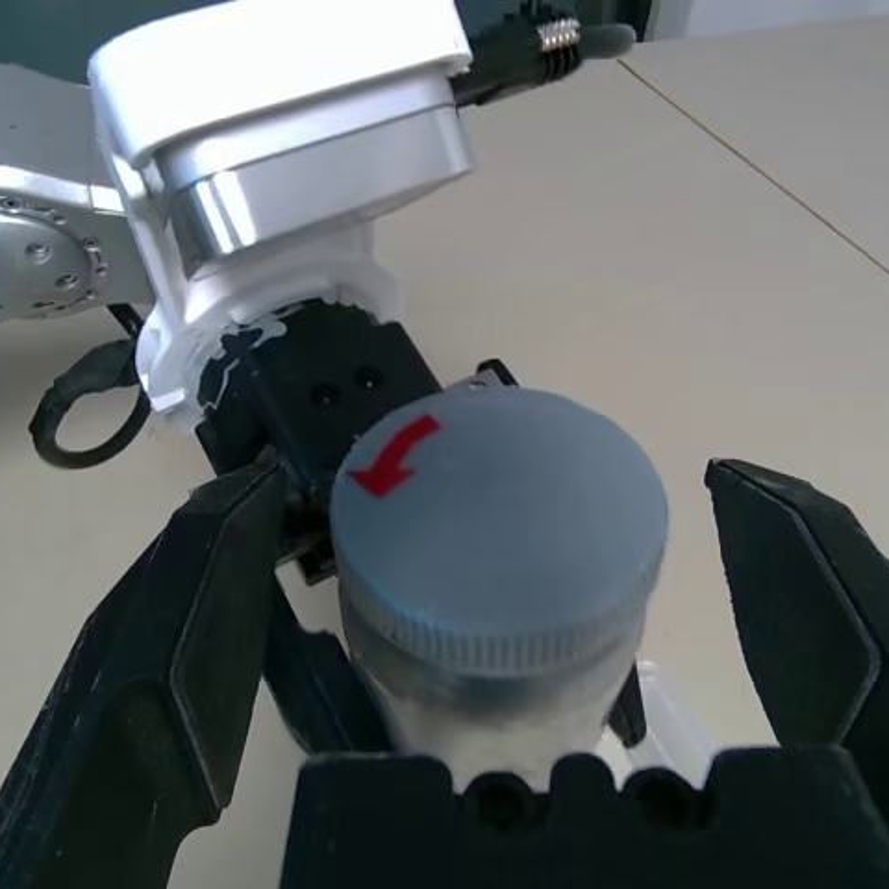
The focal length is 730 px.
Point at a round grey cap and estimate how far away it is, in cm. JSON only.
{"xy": [500, 513], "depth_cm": 11.4}
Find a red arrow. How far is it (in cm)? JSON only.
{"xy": [386, 473], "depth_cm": 12.0}
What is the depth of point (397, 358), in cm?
16.5
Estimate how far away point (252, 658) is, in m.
0.106
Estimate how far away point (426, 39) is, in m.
0.120
